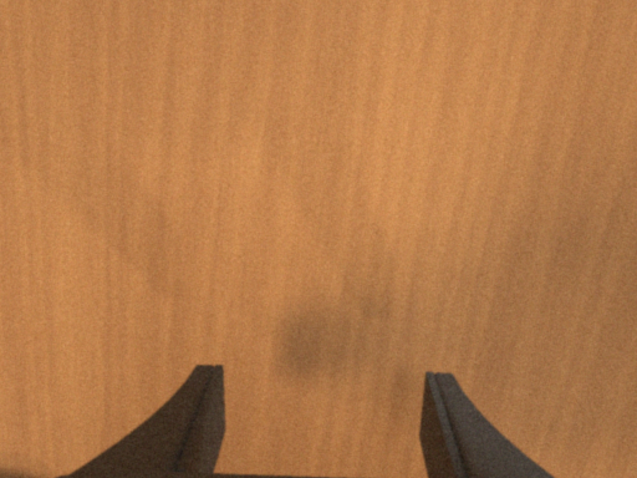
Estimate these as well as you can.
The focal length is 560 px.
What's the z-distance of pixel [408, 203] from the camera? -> Its depth is about 10.9 cm.
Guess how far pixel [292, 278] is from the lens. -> That's 11.6 cm.
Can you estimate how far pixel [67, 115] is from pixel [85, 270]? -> Approximately 3.2 cm.
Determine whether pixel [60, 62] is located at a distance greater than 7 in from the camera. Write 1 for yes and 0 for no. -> 0
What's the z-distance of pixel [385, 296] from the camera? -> Around 11.5 cm.
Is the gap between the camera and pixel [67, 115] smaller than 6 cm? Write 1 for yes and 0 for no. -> 0
